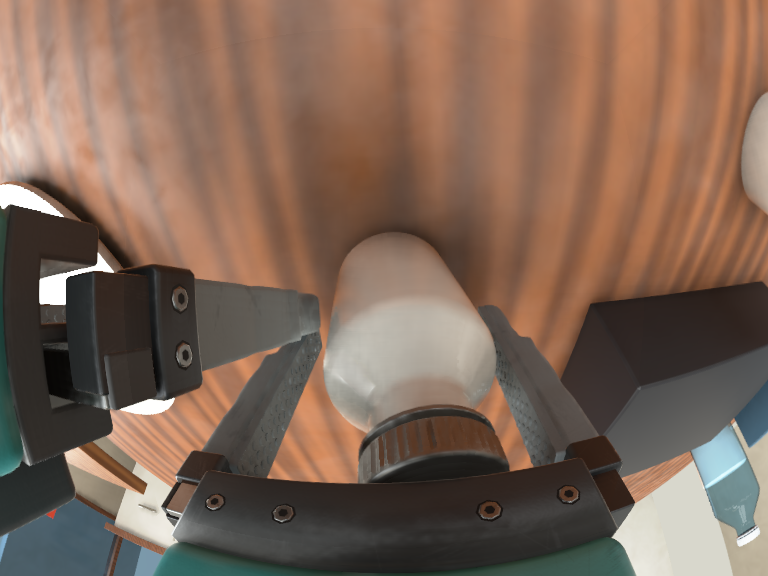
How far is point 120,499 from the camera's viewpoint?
1947mm

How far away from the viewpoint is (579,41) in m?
0.097

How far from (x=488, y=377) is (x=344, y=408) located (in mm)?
44

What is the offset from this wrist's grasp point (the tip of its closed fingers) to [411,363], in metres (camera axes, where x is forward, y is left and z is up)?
(-0.085, 0.000, 0.001)

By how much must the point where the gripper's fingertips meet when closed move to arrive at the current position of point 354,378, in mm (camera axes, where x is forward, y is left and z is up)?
(-80, 15, -4)

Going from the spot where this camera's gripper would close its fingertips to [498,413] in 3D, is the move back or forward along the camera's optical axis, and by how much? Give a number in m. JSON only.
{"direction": "forward", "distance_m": 0.093}

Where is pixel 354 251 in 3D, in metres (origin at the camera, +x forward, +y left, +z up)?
(0.151, 0.014, 0.017)

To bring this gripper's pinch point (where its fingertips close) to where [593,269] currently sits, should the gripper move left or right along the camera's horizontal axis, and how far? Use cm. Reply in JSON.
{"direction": "right", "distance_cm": 11.7}

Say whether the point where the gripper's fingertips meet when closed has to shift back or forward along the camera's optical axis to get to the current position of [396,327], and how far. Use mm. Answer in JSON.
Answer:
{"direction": "back", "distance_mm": 81}

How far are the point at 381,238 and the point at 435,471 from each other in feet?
0.356

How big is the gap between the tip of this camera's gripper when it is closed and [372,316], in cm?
8.0

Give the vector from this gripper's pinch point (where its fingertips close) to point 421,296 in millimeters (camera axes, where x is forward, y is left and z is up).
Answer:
(-76, -3, 18)

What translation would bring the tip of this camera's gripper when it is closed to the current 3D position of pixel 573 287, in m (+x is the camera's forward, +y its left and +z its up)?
(0.010, -0.107, 0.020)

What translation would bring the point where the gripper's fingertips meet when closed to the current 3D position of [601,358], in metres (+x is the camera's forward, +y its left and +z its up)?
(0.002, -0.125, -0.023)

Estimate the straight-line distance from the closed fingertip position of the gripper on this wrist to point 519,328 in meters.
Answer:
0.085

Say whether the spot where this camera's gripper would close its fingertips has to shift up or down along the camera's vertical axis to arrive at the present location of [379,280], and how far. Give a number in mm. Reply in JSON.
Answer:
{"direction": "up", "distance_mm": 22}

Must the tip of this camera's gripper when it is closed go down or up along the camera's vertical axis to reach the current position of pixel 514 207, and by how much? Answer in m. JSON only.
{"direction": "up", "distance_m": 0.059}

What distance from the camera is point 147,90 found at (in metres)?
0.110

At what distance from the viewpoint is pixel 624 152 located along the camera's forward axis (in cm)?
12.5
